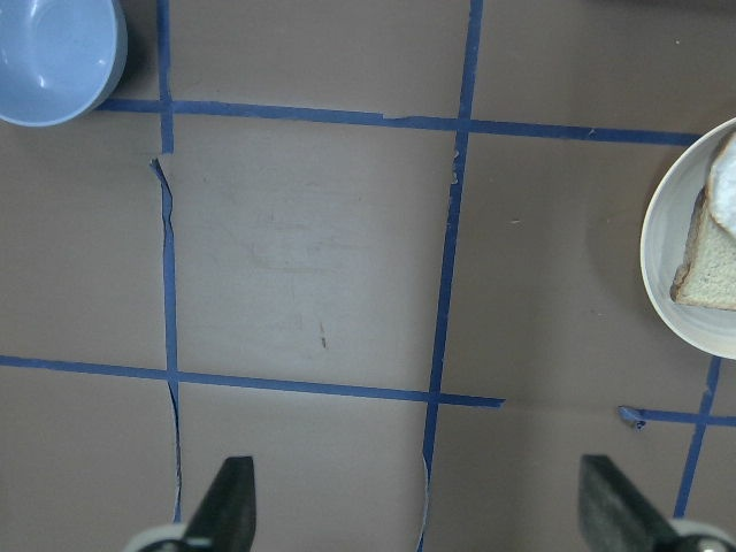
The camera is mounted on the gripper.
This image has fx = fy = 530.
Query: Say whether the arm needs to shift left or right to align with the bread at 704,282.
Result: Right
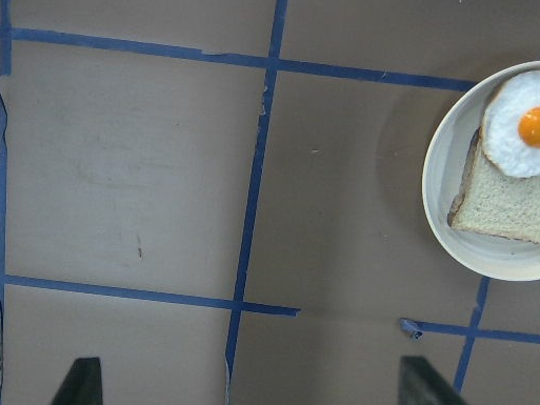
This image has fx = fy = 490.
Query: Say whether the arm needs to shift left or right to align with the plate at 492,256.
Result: Right
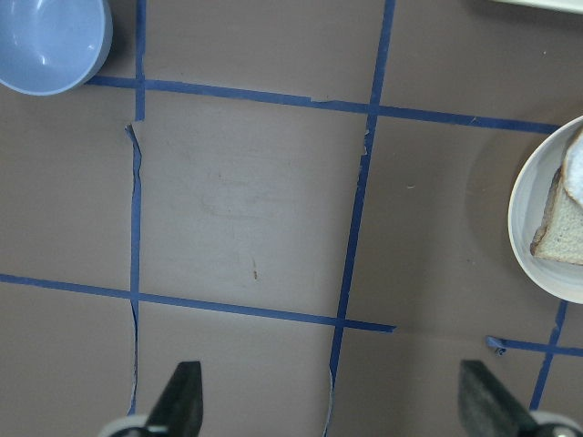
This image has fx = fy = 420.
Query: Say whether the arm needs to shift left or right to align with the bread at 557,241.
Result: Right
